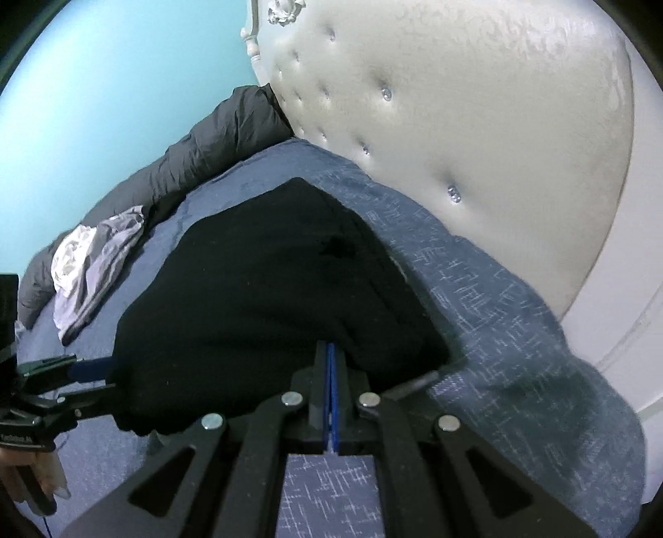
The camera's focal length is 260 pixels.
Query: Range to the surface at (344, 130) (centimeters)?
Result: 38.0 cm.
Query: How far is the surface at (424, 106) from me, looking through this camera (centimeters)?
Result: 18.0 cm.
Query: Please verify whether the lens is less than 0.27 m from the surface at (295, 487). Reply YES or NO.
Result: YES.
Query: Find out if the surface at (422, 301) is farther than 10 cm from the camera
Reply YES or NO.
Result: YES.
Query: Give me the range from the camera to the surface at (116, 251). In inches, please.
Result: 19.4 in.
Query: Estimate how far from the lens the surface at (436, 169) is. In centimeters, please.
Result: 22.2 cm.
